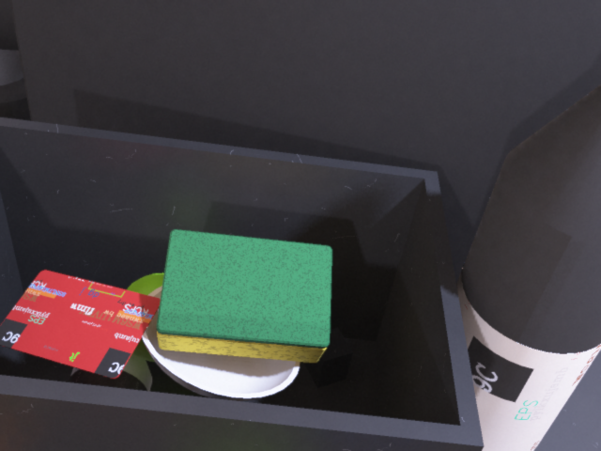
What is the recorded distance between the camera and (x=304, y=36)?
44.5 cm

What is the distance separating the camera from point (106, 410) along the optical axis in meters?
0.289

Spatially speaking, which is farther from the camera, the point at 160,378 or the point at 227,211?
the point at 160,378

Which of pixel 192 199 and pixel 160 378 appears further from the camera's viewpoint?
pixel 160 378

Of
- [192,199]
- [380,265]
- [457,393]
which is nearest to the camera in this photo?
[457,393]

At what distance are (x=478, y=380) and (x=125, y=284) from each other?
0.272 metres

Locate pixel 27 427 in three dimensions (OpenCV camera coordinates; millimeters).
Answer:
(-122, 91, 302)

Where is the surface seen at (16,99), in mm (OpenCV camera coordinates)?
(-292, -130, 693)

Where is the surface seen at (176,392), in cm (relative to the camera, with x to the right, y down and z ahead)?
(-9.0, 12.1, 48.9)

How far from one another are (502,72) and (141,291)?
264 mm

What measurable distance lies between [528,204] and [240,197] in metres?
0.200

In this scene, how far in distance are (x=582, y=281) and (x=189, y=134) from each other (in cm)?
32.5

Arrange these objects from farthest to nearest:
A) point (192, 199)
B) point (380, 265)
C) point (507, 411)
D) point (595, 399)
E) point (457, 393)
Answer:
point (595, 399)
point (380, 265)
point (192, 199)
point (507, 411)
point (457, 393)

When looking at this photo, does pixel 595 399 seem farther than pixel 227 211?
Yes

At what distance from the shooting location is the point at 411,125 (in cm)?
45.2

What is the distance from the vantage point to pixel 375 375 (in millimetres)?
521

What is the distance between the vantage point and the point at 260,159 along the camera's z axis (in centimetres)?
43.3

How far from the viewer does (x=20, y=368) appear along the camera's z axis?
489mm

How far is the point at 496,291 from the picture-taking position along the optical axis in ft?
1.164

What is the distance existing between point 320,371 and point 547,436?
0.177 metres

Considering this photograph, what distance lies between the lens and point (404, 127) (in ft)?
1.493

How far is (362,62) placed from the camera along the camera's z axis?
43.9 centimetres

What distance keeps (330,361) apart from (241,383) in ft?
0.331
